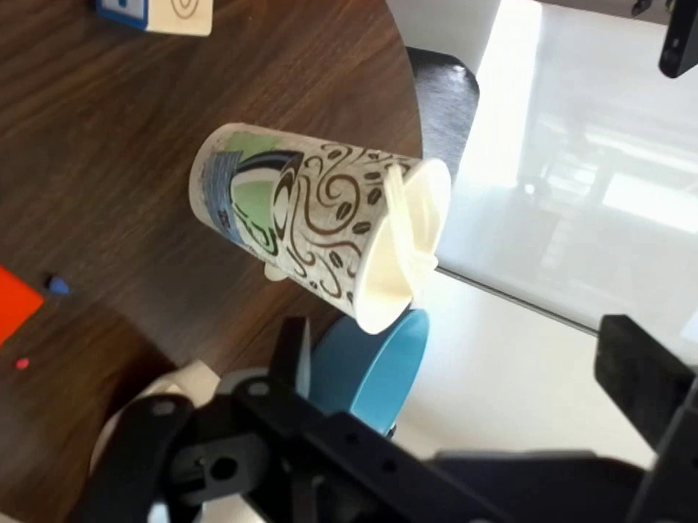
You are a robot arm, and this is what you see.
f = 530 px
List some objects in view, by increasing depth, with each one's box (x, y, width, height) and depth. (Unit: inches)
1. small blue object: [46, 276, 24, 19]; 9.1 in
2. patterned paper cup: [189, 123, 261, 210]; 9.2 in
3. small blue object: [309, 309, 121, 125]; 23.7 in
4. black chair: [407, 47, 72, 133]; 61.1 in

